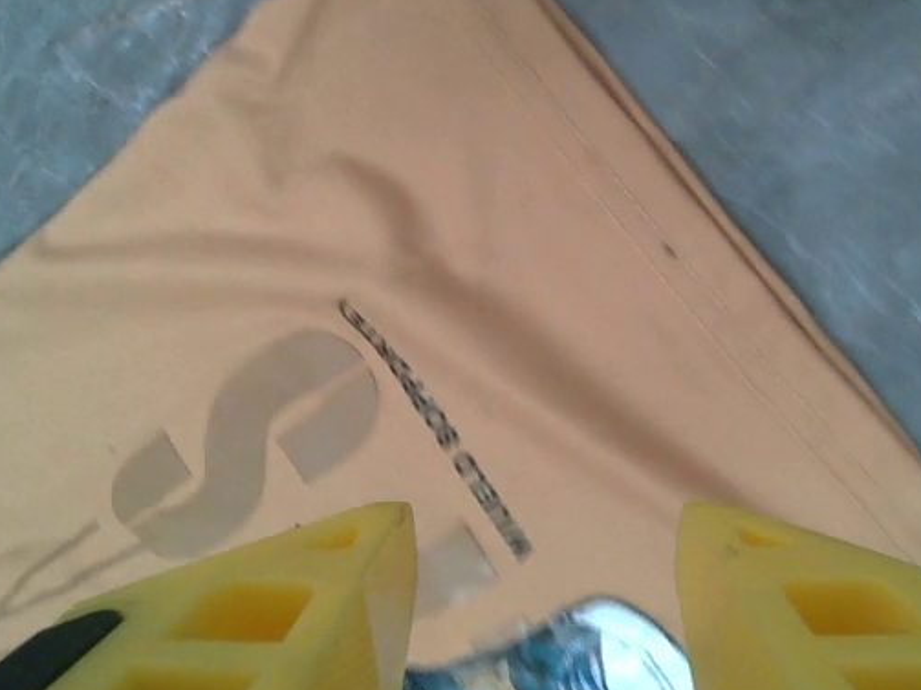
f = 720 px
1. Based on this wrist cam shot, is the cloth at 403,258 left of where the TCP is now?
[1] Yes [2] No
1
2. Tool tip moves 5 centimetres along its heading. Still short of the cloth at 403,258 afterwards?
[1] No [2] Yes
2
